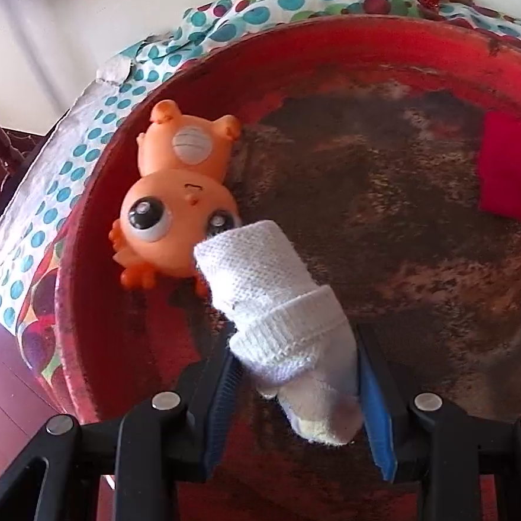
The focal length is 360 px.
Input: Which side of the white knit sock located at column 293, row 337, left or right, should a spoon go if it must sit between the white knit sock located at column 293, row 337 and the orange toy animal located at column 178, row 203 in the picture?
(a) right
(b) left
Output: (b) left
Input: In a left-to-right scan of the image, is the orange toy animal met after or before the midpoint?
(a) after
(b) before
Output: (b) before
